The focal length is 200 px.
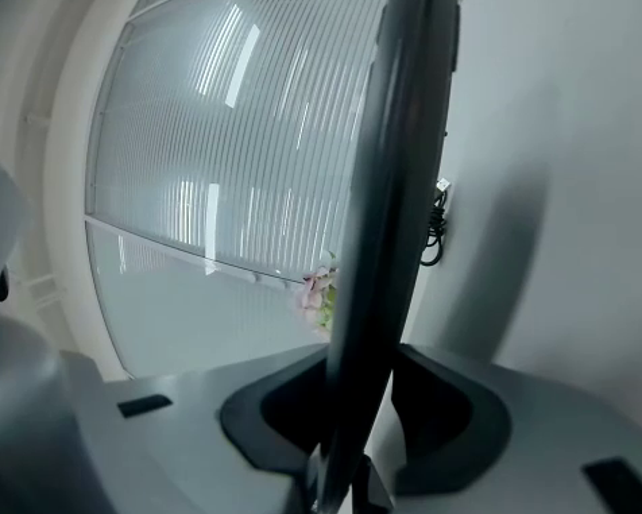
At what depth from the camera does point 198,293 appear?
0.726 meters

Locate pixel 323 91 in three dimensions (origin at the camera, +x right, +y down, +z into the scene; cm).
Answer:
(-1.4, -45.5, 46.9)

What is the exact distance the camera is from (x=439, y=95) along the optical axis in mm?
49

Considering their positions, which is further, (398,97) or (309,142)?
(309,142)

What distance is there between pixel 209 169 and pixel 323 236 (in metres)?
0.419

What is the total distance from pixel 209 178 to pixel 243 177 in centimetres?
12.4

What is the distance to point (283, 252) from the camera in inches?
24.70

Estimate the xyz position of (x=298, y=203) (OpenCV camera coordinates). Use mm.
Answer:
(-66, -153, 575)

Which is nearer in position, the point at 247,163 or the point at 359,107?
the point at 359,107

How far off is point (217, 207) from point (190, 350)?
0.581m

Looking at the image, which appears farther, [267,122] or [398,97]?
[267,122]

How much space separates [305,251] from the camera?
0.613 meters

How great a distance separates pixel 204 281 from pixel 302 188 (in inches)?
18.82

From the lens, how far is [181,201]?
0.647m

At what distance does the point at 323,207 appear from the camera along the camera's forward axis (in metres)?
0.566

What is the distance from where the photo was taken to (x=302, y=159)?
0.538 metres

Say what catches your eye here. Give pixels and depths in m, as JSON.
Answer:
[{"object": "keyboard", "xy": [397, 176], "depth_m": 0.057}]

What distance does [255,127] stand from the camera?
0.535 meters
